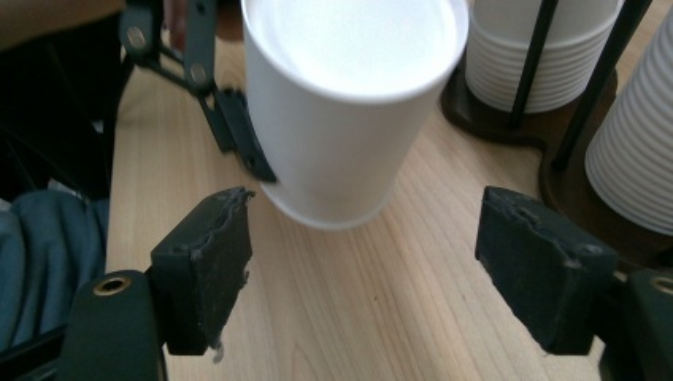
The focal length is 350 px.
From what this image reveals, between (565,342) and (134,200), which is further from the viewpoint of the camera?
(134,200)

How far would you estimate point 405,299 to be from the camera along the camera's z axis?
189 millimetres

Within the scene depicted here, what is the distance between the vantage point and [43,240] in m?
0.27

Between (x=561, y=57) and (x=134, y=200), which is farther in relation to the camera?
(x=134, y=200)

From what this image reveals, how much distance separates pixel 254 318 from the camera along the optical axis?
20.5 centimetres

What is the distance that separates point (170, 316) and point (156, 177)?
25.9 cm

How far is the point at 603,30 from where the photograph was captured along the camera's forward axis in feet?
0.58

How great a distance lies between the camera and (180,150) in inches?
11.97

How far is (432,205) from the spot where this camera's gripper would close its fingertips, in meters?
0.11

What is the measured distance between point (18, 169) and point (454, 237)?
146.3 centimetres

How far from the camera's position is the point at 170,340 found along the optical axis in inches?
2.66

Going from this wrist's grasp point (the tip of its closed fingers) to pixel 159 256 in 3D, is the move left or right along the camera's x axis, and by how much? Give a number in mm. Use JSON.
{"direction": "left", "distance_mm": 42}

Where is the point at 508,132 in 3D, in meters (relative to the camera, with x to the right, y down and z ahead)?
(0.108, -0.036, 0.215)

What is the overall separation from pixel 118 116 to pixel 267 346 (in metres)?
0.30

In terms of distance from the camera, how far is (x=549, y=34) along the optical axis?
0.566 feet

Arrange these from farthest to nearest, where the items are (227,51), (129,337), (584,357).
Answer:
(227,51) > (584,357) > (129,337)

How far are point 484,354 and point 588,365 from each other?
0.04m

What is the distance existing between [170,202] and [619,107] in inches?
11.40

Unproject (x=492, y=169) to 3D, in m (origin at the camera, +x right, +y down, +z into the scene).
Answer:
(0.099, -0.013, 0.217)

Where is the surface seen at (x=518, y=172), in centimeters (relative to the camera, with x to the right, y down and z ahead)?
(11.2, -1.1, 21.2)

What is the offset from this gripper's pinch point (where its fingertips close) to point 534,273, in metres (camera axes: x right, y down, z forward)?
(0.034, 0.011, -0.039)

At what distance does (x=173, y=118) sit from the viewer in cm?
33.0

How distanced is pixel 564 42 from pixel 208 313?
20.4 centimetres

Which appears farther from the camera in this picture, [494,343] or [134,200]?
[134,200]

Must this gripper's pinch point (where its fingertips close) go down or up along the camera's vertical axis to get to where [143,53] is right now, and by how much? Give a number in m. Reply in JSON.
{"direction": "up", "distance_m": 0.060}

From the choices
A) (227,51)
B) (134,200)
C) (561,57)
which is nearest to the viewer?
(561,57)

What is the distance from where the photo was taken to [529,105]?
21.1cm
